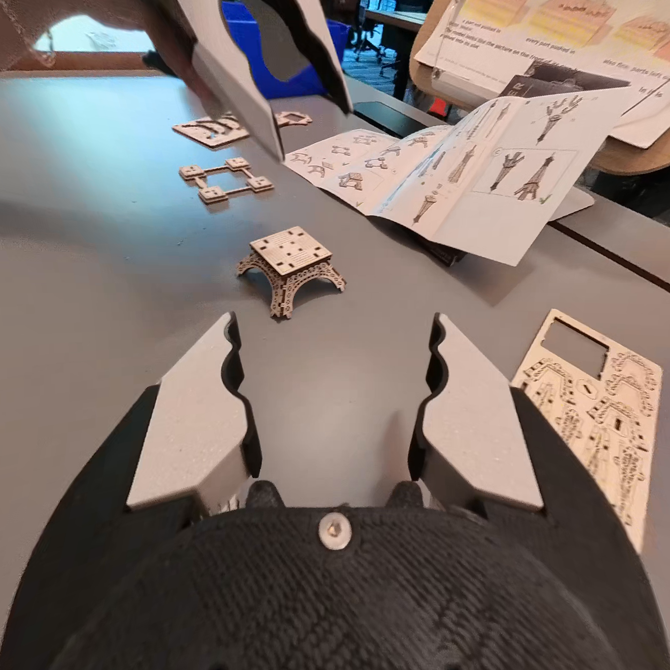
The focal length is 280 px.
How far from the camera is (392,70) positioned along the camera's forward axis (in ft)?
13.020

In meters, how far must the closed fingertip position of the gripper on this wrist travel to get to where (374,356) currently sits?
0.073

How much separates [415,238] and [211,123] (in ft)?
1.249

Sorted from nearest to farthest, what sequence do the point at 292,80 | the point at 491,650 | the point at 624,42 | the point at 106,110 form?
the point at 491,650 → the point at 624,42 → the point at 106,110 → the point at 292,80

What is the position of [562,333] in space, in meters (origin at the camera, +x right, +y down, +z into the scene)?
(0.201, -0.001, 0.248)

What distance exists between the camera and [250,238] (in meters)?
0.281

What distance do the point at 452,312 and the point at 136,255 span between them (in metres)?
0.284

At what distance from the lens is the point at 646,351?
0.245 metres

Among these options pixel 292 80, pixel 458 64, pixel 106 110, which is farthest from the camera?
pixel 292 80

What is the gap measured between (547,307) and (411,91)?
109.62 inches

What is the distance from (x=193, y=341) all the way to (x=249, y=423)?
0.152 m

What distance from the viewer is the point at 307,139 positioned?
450 millimetres

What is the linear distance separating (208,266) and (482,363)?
236 mm

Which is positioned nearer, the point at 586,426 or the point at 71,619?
the point at 71,619

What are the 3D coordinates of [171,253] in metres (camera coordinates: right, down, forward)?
(-0.148, -0.074, 0.255)

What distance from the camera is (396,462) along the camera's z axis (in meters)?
0.167

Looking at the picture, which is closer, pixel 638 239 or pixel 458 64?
pixel 458 64

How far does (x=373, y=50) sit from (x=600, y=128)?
5.931 meters

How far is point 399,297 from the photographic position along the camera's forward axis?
254mm

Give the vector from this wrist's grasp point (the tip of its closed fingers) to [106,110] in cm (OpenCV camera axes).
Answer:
(-35.0, -33.0, 27.8)

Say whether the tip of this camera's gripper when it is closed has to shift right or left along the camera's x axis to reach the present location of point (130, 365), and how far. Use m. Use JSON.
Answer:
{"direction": "left", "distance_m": 0.135}

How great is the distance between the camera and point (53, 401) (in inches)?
6.54

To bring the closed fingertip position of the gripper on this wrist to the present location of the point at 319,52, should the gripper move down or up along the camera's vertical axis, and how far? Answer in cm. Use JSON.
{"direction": "up", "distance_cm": 17.0}

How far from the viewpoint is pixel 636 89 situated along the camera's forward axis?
25.0 cm

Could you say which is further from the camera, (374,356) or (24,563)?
(374,356)

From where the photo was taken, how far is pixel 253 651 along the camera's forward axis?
0.124 ft

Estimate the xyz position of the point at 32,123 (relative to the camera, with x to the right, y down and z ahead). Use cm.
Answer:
(-40.6, -28.3, 37.7)
